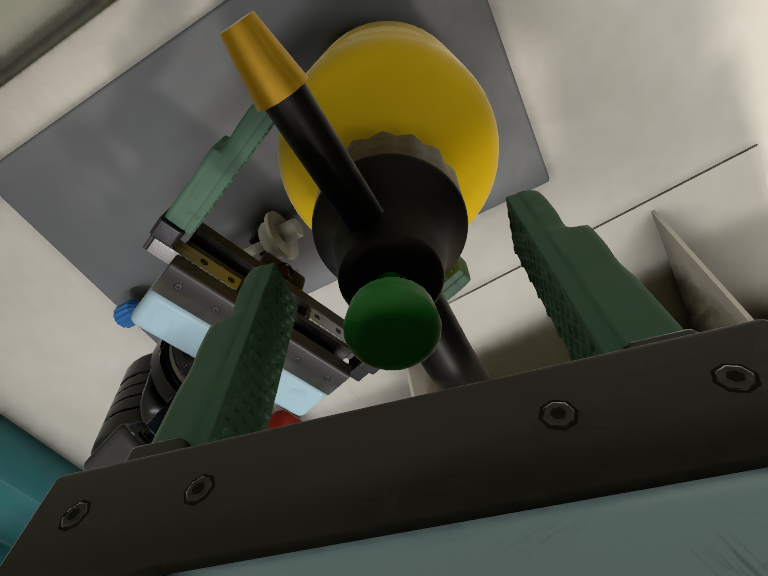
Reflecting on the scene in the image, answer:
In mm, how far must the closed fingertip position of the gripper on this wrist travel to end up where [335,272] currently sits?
31

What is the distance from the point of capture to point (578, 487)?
0.049 metres

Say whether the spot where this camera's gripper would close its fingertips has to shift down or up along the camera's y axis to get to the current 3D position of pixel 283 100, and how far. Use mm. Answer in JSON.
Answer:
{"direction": "up", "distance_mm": 35}

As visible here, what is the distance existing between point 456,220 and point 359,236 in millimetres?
42

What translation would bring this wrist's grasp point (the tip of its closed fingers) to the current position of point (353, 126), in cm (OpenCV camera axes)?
(-1.6, -5.7, 3.9)

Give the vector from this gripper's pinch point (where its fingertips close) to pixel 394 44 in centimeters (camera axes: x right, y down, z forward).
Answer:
(0.1, -9.6, 4.7)

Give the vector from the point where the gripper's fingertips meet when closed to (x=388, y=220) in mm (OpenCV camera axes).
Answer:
(-2, -9, -16)

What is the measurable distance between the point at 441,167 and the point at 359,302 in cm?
6.9

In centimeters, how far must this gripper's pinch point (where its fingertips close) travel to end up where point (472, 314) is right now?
30.5

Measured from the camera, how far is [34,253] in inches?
16.13

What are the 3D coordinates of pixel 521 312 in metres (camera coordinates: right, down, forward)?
(0.134, 0.024, 0.442)

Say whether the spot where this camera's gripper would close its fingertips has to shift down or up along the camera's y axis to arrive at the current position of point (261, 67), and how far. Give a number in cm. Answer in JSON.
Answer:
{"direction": "up", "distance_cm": 4.1}

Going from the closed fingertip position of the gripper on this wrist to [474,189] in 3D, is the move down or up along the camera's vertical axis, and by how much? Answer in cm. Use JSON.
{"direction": "up", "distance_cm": 3.6}

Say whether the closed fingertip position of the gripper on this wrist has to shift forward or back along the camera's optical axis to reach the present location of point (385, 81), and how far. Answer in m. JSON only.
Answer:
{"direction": "forward", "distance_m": 0.040}

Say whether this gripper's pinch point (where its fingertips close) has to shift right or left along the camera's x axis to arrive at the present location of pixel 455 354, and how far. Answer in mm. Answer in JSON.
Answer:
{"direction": "right", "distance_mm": 22}

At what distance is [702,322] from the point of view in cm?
41.2

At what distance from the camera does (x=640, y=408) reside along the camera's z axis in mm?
55

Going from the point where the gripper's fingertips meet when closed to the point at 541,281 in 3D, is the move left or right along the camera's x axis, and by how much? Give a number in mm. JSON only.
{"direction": "right", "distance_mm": 37}

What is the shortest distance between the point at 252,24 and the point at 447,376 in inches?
4.78

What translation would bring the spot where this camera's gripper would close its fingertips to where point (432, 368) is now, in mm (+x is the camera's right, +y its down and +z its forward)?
(14, 40, 10)
